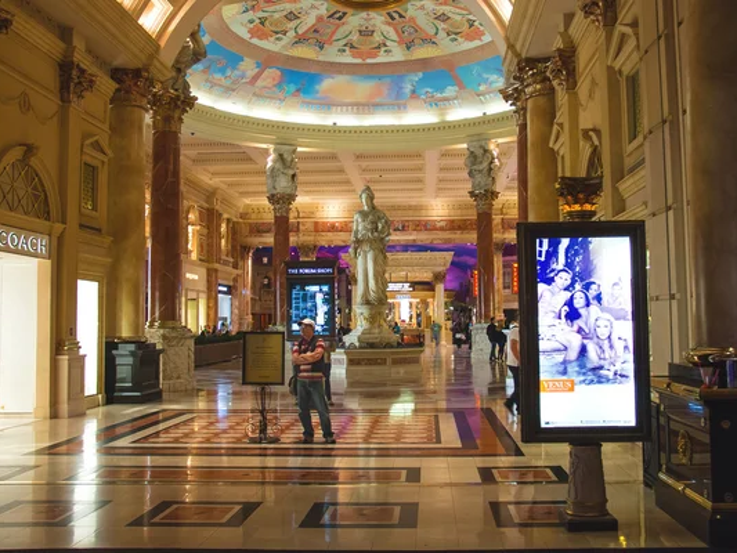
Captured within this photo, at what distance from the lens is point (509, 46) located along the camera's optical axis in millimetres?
12597

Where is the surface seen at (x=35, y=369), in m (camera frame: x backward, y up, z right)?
(-10.11, -1.25, -4.47)

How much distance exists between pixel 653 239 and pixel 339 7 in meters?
13.8

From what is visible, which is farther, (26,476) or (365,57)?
(365,57)

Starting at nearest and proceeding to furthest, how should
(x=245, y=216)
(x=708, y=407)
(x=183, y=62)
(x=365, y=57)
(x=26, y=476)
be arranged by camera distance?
(x=708, y=407)
(x=26, y=476)
(x=183, y=62)
(x=365, y=57)
(x=245, y=216)

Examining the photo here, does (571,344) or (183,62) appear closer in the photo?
(571,344)

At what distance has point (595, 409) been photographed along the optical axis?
14.0 ft

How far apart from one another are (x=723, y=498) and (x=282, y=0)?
17282mm

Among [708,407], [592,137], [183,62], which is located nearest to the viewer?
[708,407]

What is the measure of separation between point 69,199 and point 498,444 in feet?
22.3

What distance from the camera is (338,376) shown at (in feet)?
52.7

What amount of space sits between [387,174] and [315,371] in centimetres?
2137

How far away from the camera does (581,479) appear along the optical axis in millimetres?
4313

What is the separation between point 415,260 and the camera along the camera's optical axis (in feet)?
115

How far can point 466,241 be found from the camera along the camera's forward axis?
110ft

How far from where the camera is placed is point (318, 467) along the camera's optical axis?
20.8ft

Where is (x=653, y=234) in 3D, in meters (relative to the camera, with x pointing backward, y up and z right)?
(-6.45, 0.37, 2.47)

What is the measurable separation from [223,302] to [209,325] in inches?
123

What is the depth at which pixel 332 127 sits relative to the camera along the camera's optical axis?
23255mm

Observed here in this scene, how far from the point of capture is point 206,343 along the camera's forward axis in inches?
845

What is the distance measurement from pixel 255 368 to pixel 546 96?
725cm

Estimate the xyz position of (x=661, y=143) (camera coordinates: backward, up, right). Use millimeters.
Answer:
(-6204, 1112, 2444)

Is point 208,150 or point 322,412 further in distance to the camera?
point 208,150
